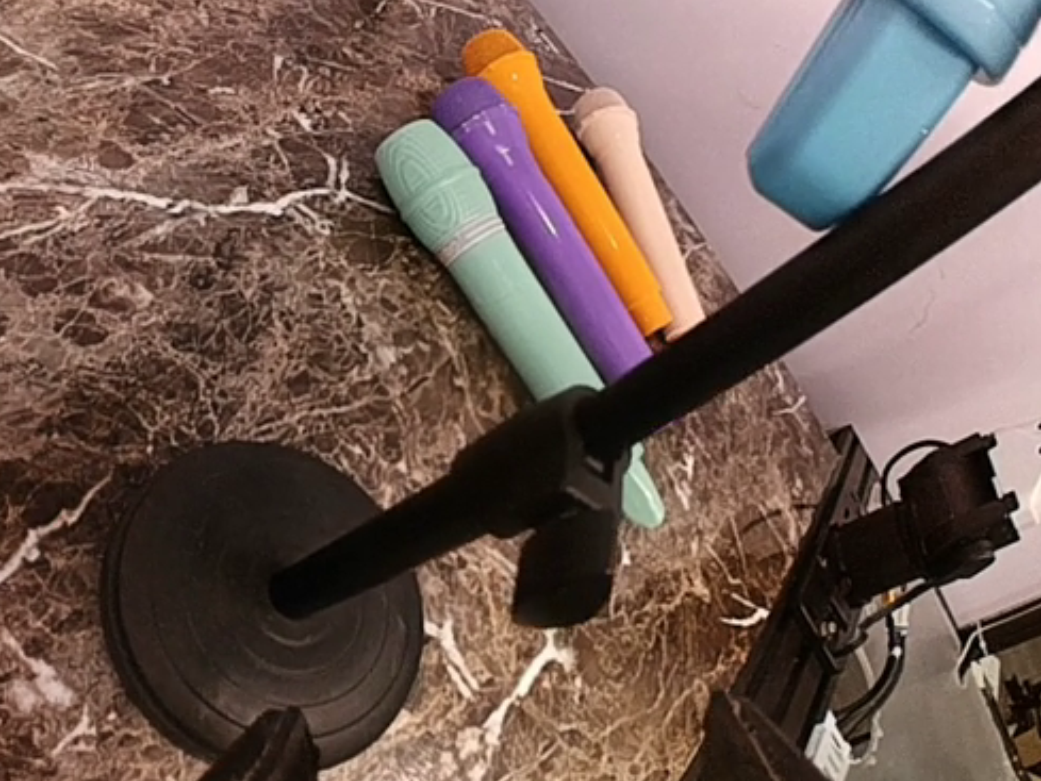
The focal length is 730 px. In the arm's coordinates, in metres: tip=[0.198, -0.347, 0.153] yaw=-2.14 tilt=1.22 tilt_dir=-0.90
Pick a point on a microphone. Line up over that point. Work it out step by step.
Microphone: at (492, 56)
Where the gripper would land: (189, 776)
Offset right in the image ≈ 0.082 m
Offset up in the image ≈ 0.425 m
Image right, in the arm's axes = (cos(yaw), sin(yaw)) = (cos(-2.14), sin(-2.14)) = (-0.539, -0.842)
Image up, in the arm's axes = (-sin(yaw), cos(yaw)) = (0.842, -0.539)
Move = offset right × image right + offset up × image up = 0.082 × (-0.539, -0.842) + 0.425 × (0.842, -0.539) = (0.314, -0.298) m
Target = tip + move = (0.198, -0.347) + (0.314, -0.298) = (0.512, -0.645) m
Length of the move = √(0.314² + (-0.298)²) = 0.433 m
Lined up before the move (within 0.02 m)? 0.433 ≥ 0.02, so no
